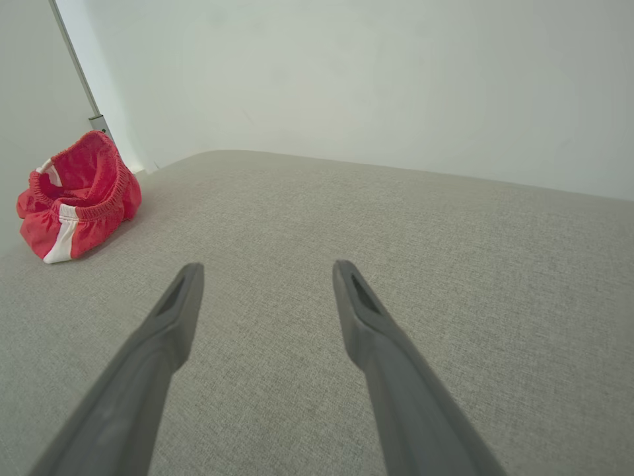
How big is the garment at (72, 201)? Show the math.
True size: about 13.6 cm
Endpoints: (23, 236), (125, 165)
Apparent size = sqrt((125 - 23)^2 + (236 - 165)^2) = 124 px
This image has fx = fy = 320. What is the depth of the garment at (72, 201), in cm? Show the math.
Distance from the camera = focal length * true size / apparent size = 320 * 13.6 / 124 = 35.1 cm
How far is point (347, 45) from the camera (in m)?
0.530
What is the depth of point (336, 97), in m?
0.590
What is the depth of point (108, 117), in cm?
100.7
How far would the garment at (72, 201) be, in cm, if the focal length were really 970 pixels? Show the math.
Distance from the camera = focal length * true size / apparent size = 970 * 13.6 / 124 = 106.4 cm
